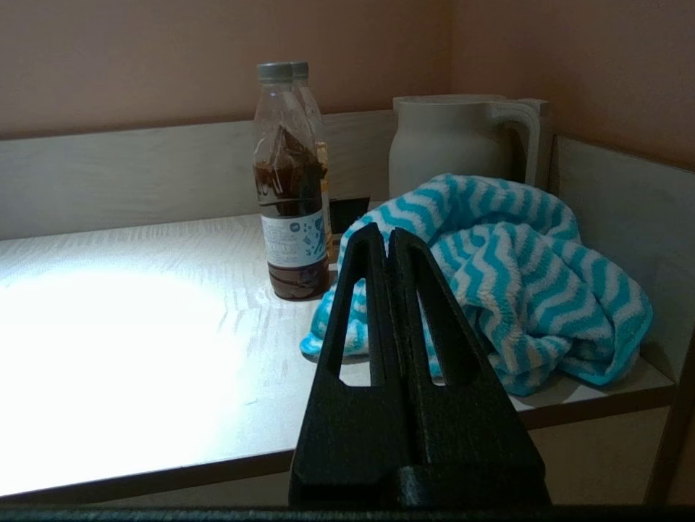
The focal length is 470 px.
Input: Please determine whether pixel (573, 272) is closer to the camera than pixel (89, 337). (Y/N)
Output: Y
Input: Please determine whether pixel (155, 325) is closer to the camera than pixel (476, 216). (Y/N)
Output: N
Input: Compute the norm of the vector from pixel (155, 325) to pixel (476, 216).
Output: 33.2 centimetres
